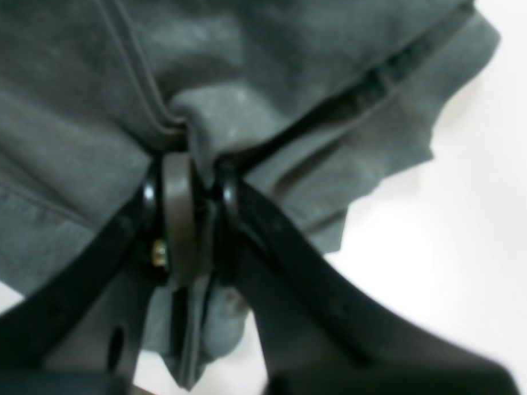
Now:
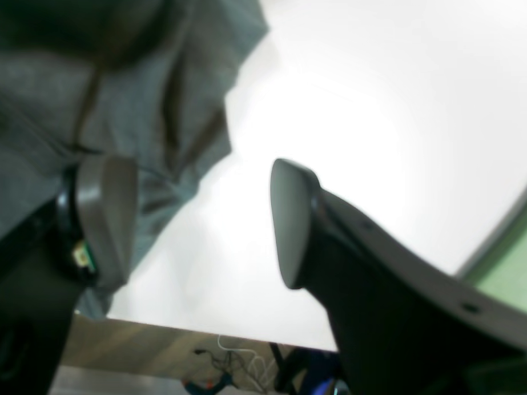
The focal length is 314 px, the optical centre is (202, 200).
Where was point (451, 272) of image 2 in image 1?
out of view
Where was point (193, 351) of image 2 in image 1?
out of view
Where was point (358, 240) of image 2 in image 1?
on the gripper
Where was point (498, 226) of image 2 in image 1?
out of view
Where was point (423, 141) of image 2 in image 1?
out of view
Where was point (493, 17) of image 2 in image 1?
out of view
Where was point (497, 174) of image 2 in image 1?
out of view
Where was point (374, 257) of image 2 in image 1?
on the gripper
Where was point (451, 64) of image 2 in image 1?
out of view
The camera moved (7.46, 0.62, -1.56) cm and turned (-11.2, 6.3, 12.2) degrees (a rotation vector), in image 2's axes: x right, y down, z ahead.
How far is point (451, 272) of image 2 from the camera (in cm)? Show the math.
In image 1: out of view, so can't triangulate
Depth ≈ 19.8 cm
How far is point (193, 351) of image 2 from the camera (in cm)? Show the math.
In image 1: out of view, so can't triangulate
Depth ≈ 134.8 cm
